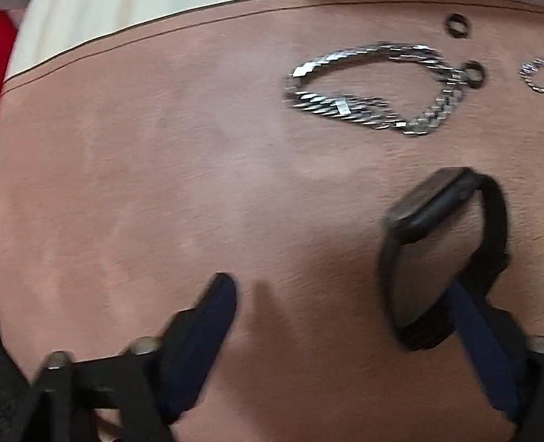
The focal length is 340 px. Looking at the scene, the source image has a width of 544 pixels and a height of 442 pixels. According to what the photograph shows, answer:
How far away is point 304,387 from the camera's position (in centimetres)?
14.8

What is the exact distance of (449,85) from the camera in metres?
0.131

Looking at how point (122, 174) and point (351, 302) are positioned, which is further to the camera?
point (122, 174)

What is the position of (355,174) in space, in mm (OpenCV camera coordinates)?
(36, -20, 142)

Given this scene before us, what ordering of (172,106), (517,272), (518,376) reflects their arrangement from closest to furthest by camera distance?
(518,376)
(517,272)
(172,106)

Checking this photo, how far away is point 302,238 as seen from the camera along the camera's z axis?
5.78 inches

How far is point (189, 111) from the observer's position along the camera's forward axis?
15.7 cm

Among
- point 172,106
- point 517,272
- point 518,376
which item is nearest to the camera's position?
point 518,376

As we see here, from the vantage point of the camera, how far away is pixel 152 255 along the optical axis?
0.532 ft

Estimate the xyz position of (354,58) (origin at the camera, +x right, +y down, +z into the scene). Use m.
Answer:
(0.036, -0.075, 0.140)

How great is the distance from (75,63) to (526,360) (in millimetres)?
259

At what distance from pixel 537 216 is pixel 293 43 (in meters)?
0.146

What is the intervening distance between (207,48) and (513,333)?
175mm

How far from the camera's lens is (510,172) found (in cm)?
12.6

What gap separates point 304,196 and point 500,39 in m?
0.130

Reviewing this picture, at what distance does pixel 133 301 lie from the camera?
16.5cm

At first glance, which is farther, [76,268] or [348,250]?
[76,268]

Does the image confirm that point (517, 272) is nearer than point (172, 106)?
Yes

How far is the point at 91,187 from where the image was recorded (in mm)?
170

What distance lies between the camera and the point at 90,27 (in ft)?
0.569

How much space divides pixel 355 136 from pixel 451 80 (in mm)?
54

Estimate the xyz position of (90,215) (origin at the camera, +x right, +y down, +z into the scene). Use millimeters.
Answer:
(-103, -1, 171)

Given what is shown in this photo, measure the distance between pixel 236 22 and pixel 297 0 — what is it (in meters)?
0.033
